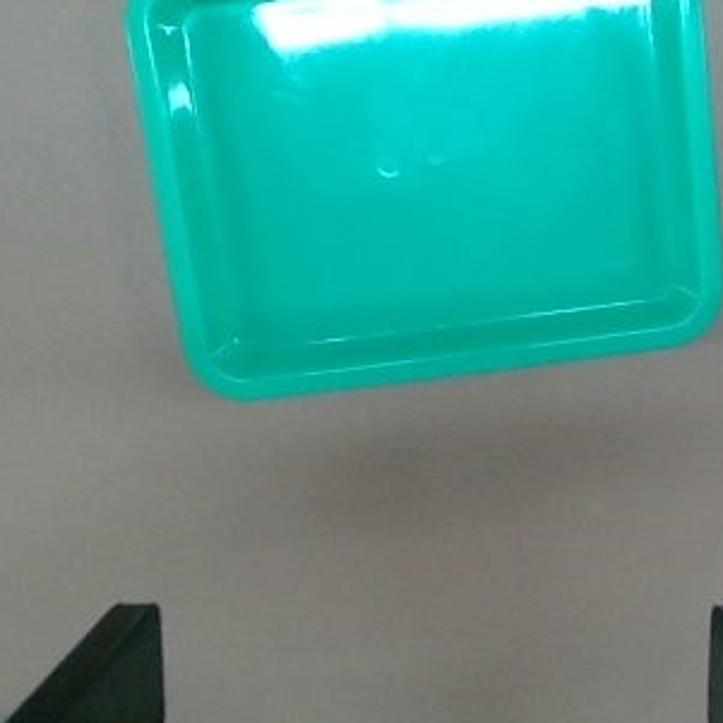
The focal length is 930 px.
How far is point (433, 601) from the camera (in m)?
0.627
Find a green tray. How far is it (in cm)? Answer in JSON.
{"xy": [433, 142], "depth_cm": 57.8}
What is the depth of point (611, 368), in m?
0.606
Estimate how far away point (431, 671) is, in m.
0.635
